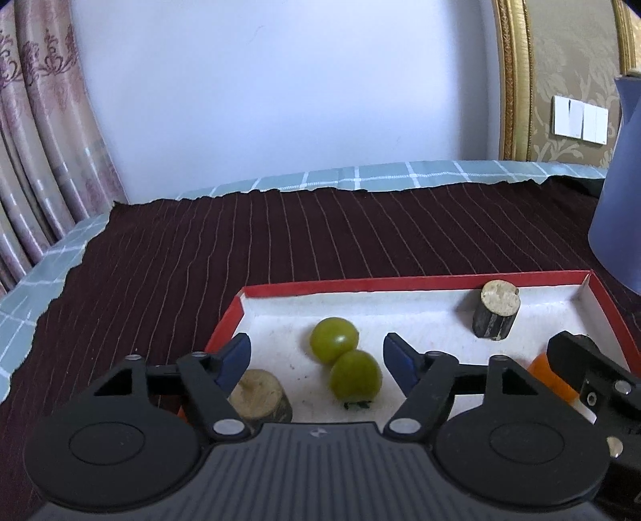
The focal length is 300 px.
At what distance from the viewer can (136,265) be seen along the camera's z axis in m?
0.370

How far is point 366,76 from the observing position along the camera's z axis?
594 mm

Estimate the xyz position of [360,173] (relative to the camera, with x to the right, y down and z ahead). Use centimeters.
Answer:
(7.2, -15.8, 48.8)

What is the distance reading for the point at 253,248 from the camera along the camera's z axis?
1.148 ft

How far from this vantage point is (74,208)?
0.766 m

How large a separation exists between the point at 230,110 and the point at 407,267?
0.679 m

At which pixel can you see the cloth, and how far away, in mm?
(281, 240), 352 mm

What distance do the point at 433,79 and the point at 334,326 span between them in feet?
2.127

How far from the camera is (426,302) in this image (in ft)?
0.736

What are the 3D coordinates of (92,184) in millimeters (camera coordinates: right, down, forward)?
(-832, -306, 851)

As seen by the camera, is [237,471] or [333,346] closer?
[237,471]

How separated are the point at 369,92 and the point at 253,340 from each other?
2.076 ft

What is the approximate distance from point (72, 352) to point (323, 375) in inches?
11.60

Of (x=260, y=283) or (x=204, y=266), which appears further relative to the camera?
(x=204, y=266)

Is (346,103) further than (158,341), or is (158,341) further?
(346,103)

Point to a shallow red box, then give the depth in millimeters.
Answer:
(420, 284), 219 millimeters

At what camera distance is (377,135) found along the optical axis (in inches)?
27.03

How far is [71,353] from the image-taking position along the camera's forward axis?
251 millimetres

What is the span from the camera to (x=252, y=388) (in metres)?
0.169
